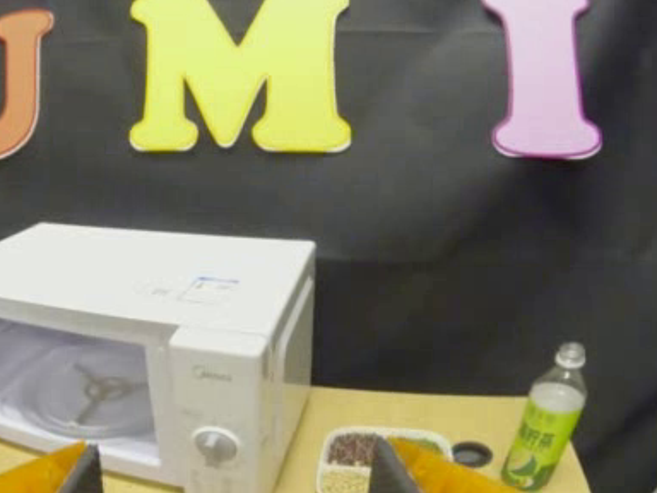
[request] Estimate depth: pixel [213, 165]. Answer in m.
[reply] 0.839m.
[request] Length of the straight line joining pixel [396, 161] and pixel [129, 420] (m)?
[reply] 0.543m.
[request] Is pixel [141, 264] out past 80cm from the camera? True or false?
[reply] False.
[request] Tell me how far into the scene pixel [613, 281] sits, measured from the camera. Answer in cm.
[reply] 78.6cm.
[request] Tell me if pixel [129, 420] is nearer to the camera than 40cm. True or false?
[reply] False.
